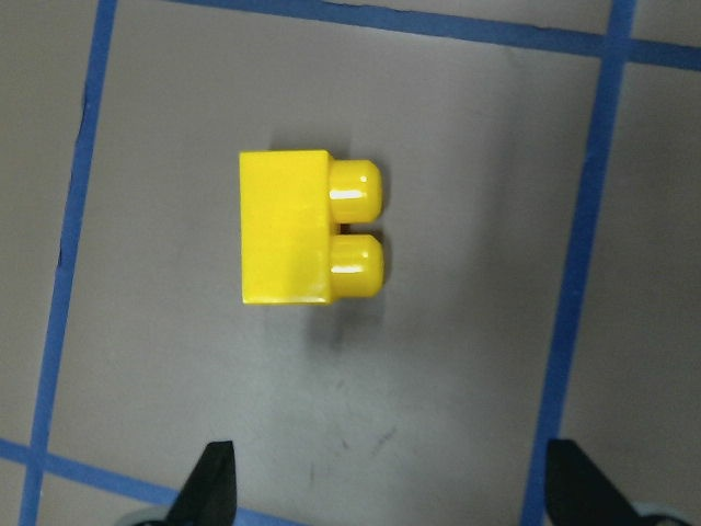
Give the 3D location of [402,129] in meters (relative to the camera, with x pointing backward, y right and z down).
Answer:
(-0.229, 0.022, -0.061)

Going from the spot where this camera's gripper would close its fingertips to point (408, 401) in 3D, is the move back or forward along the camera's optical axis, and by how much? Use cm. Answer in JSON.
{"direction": "forward", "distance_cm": 7.1}

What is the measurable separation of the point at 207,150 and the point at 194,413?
12.7 centimetres

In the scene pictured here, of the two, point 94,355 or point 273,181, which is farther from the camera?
point 94,355

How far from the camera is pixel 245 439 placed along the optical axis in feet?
0.80

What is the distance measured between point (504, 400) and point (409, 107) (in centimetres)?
13.7

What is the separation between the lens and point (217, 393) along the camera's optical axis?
244mm

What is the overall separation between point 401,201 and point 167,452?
0.545 feet

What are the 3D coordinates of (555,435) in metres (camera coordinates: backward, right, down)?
(-0.223, 0.089, 0.075)

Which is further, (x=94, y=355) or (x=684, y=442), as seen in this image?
(x=94, y=355)

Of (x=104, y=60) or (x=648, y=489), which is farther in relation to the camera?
(x=104, y=60)

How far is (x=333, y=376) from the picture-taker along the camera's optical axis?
0.775ft

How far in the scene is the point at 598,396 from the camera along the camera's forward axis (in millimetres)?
220

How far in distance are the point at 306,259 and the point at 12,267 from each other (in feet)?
0.53

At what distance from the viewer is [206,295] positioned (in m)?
0.24

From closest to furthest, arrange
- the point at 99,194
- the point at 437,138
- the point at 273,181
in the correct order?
the point at 273,181 < the point at 437,138 < the point at 99,194

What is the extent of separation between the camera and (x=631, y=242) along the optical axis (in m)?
0.22

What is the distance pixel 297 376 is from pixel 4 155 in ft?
0.61

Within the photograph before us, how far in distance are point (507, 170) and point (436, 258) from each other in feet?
0.16

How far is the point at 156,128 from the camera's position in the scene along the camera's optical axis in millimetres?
244

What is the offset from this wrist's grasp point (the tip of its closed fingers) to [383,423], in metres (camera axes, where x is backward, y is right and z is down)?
(-0.073, 0.002, 0.015)

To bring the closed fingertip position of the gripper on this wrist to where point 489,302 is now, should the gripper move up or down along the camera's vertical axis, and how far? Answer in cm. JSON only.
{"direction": "up", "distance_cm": 4.1}

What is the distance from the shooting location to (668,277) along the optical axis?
0.705ft

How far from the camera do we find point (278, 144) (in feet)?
0.78

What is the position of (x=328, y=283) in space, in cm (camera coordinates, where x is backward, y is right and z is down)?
(-20.5, -1.0, 0.7)

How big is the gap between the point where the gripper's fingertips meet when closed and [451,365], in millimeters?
76

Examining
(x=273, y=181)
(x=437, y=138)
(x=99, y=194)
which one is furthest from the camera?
(x=99, y=194)
